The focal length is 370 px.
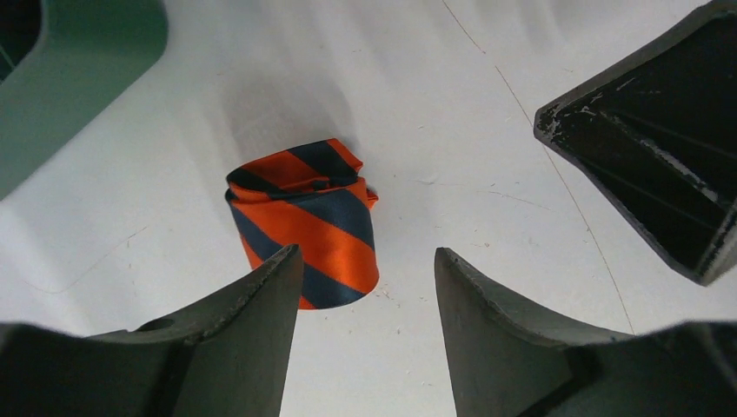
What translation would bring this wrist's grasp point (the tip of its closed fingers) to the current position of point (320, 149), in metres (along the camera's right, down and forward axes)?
(-0.028, -0.054, 0.078)

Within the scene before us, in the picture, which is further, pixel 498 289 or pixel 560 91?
pixel 560 91

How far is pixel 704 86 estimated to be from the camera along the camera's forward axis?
88 millimetres

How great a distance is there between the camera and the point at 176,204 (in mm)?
276

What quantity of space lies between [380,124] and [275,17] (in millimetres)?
88

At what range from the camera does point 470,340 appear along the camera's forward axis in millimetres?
96

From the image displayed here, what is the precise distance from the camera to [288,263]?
12.3cm

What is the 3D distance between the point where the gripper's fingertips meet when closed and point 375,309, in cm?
12.3

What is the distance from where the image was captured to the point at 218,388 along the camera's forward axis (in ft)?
0.23

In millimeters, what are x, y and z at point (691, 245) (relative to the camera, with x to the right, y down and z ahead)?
(84, 9, 97)

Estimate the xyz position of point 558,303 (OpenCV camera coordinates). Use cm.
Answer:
(11.4, 5.8, 22.7)

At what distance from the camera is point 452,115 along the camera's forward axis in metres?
0.21

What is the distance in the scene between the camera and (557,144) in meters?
0.14

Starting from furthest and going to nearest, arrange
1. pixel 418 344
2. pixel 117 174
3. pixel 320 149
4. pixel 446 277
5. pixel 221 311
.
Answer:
1. pixel 117 174
2. pixel 418 344
3. pixel 320 149
4. pixel 446 277
5. pixel 221 311

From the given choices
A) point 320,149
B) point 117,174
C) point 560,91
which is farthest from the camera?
point 117,174

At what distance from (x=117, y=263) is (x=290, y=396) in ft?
0.59

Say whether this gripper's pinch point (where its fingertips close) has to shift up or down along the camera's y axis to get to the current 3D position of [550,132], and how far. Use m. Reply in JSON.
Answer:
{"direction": "up", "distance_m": 0.047}

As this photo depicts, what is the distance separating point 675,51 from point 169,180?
0.943 feet

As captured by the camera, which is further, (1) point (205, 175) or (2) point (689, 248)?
(1) point (205, 175)

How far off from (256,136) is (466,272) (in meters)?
0.18

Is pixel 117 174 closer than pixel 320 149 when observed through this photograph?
No

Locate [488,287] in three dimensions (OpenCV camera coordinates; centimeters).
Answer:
(3.1, 2.1, 9.9)

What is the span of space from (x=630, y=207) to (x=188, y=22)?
0.26 meters

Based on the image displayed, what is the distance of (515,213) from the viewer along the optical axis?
8.59 inches

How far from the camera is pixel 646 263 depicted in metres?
0.21

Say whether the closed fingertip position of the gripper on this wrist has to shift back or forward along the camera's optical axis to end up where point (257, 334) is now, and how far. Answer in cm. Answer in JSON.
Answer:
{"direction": "back", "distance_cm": 5.8}

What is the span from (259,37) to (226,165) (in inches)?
3.40
